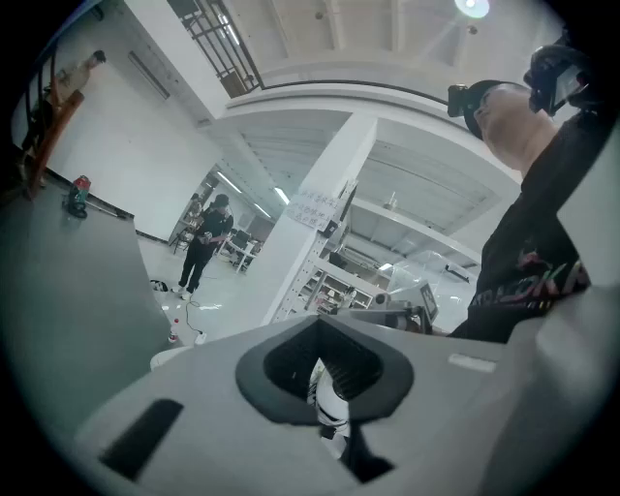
Operator: If I'm looking through this camera, how far away is point (337, 214)?
Robot: 0.78 m.
Operator: If I'm looking through this camera, how far away is point (395, 223)?
Robot: 0.81 m.
Operator: If I'm looking through this camera, how far away is point (415, 168)?
Robot: 1.37 m.
Operator: If I'm looking through this camera, how far away is point (293, 141)?
Robot: 2.00 m.
Operator: If I'm looking through this camera, how far away is point (182, 205)?
Robot: 2.84 m.
Operator: If I'm looking through this camera, how far away is point (181, 282)?
Robot: 1.79 m.
Operator: depth from camera for point (207, 306)
Robot: 2.04 m.
Operator: How far is point (337, 214) away from point (293, 141)?
Robot: 1.96 m.
